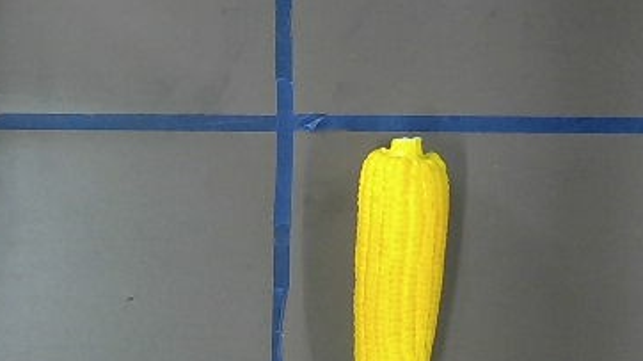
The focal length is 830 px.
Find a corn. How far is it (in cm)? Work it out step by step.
Position in the image: (404, 184)
Endpoints: (353, 296), (438, 300)
Apparent size = √((438 - 353)² + (300 - 296)²) = 85 px
Real size ≈ 4.8 cm
Depth = focal length · real size / apparent size = 830 · 4.8 / 85 = 46.9 cm
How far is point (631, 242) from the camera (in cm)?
49.8
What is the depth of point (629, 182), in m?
0.496
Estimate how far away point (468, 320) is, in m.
0.503
